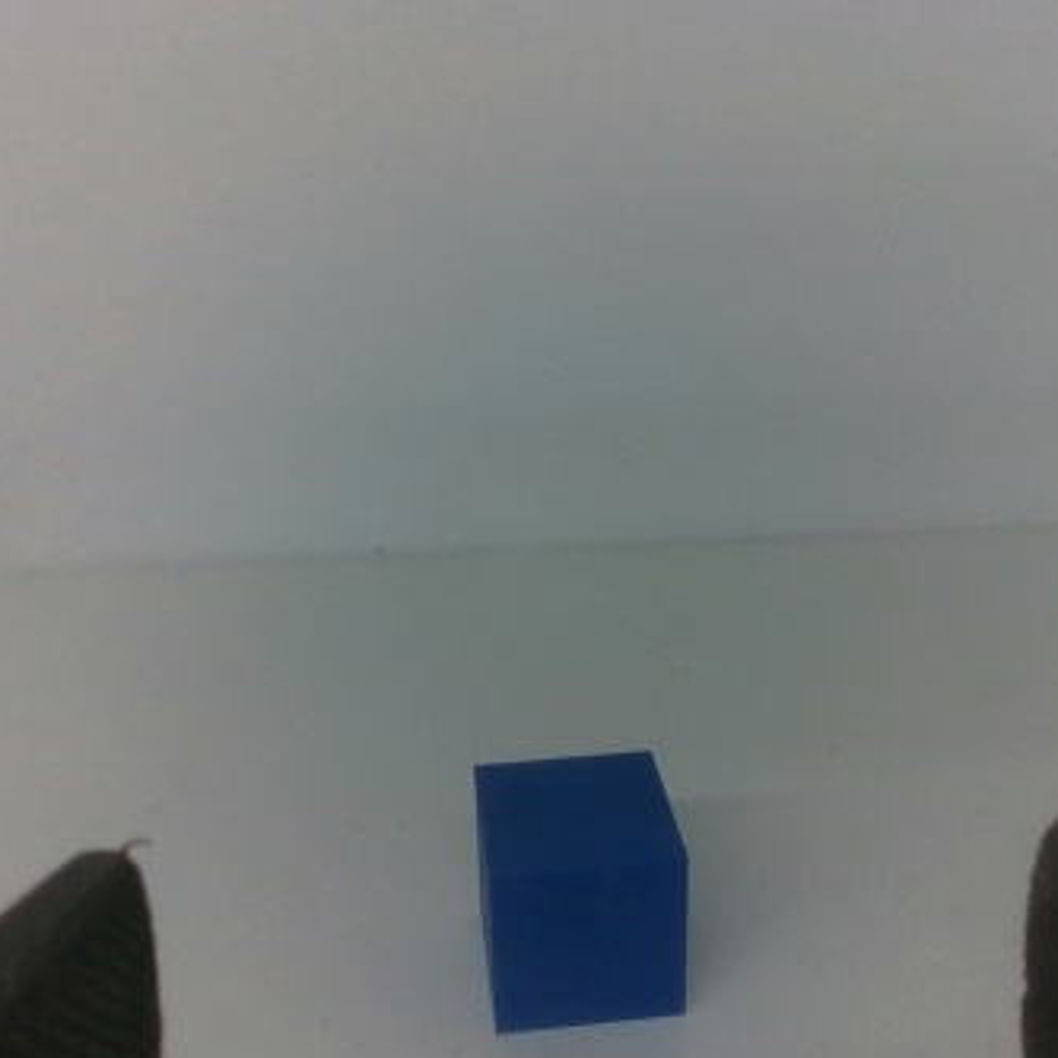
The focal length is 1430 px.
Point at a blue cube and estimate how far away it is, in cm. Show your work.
Pixel: (583, 891)
Edges: (574, 756), (597, 1022)
Span in the image = sqrt((597 - 574)^2 + (1022 - 756)^2) = 267 px
Physical span ≈ 6.9 cm
Distance from the camera = focal length * physical span / span in the image = 1430 * 6.9 / 267 = 37.0 cm
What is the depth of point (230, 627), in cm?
58.2
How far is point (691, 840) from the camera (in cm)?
44.6
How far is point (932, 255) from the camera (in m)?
0.594
